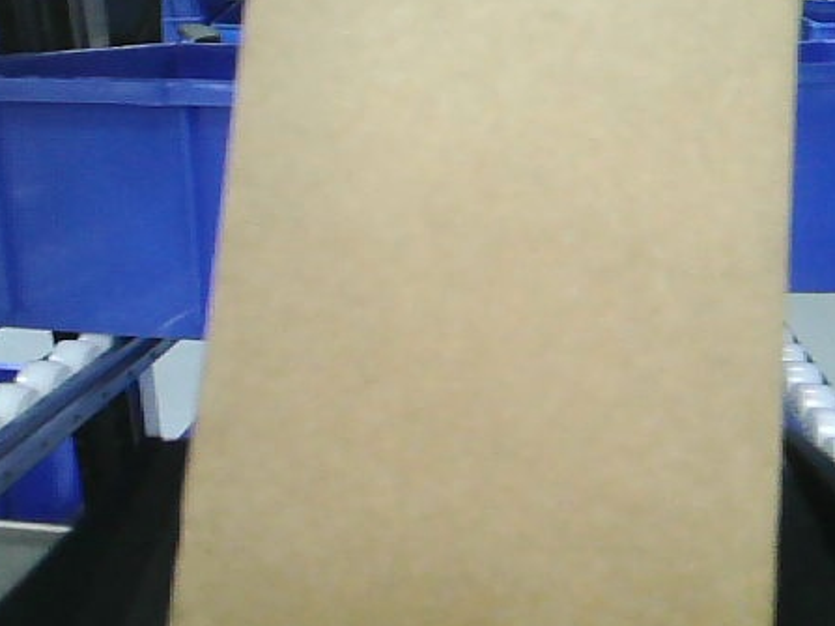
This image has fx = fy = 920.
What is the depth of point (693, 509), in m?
0.07
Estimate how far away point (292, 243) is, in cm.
7.9
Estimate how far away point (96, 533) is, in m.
0.09
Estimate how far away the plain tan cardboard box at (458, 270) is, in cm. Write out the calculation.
Real span ≈ 4.7 cm
Edge pixels: (222, 261), (782, 284)
Span in pixels = √((782 − 222)² + (284 − 261)²) = 560 px
Depth = focal length × real span / span in pixels = 920 × 4.7 / 560 = 7.7 cm
